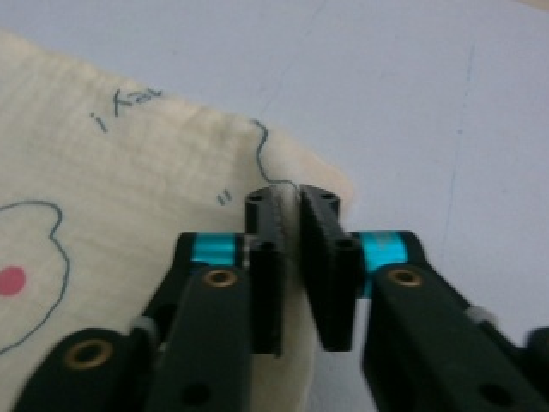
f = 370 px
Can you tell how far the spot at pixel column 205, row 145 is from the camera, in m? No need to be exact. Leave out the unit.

0.11

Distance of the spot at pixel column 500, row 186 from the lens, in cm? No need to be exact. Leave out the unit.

14

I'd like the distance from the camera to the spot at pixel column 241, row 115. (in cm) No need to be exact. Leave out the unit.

14

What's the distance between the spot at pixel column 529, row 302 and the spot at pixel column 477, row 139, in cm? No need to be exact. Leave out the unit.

6

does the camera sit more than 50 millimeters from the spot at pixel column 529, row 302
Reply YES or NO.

YES

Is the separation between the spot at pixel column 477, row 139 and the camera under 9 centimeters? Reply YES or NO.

NO

